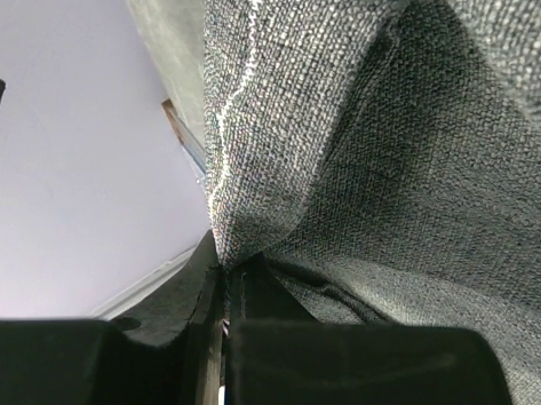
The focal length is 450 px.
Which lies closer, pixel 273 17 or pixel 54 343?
pixel 54 343

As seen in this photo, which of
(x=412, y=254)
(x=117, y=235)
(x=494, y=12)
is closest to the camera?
(x=494, y=12)

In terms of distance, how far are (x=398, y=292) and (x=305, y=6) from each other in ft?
0.310

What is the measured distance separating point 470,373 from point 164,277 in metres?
0.766

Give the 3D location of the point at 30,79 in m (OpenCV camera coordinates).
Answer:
(-0.258, -0.132, 0.463)

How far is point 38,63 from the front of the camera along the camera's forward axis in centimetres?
45.7

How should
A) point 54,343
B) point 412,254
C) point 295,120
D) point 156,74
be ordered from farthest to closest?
point 156,74 → point 412,254 → point 295,120 → point 54,343

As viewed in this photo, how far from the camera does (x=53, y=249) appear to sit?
24.60 inches

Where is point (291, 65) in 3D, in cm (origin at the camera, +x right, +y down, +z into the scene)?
(0.4, -2.5, 8.0)

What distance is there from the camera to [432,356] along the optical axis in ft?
0.109

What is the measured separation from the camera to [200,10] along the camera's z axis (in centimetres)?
23.4

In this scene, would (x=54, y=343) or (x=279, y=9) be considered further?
(x=279, y=9)

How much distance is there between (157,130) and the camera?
599mm

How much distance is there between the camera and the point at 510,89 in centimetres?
6.8

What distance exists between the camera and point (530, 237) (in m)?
0.092

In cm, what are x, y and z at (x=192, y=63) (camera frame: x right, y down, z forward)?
(-5.6, -10.0, 31.8)

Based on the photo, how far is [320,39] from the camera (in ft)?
0.247

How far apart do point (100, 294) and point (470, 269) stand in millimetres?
712

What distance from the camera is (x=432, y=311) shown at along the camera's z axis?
0.444ft

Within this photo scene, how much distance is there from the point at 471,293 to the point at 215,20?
0.091 meters

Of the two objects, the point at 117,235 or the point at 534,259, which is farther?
the point at 117,235

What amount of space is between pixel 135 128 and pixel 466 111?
542 millimetres

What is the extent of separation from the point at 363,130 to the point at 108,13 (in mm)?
453
